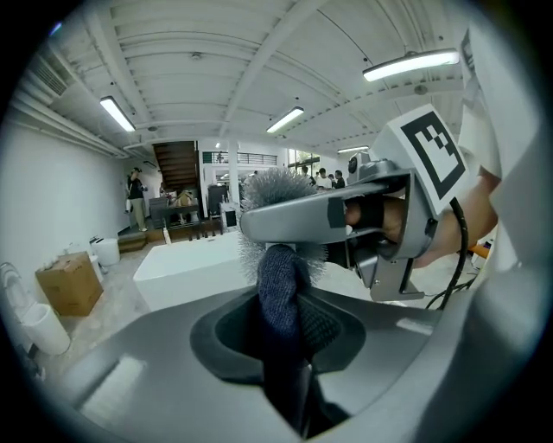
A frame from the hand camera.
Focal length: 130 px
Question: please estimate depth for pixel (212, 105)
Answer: I'd estimate 1.81 meters.

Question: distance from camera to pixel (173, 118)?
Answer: Roughly 1.75 meters from the viewpoint.

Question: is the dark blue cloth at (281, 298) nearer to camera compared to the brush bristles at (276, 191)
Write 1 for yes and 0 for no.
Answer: 1

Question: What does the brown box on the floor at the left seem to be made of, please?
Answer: Cardboard.

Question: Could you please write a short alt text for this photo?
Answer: A fisheye view of a gripper by a round, bristly grey object and a dark blue fabric item in a bright white room with people in the background.

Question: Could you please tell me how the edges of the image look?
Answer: Dark and rounded, with fisheye distortion.

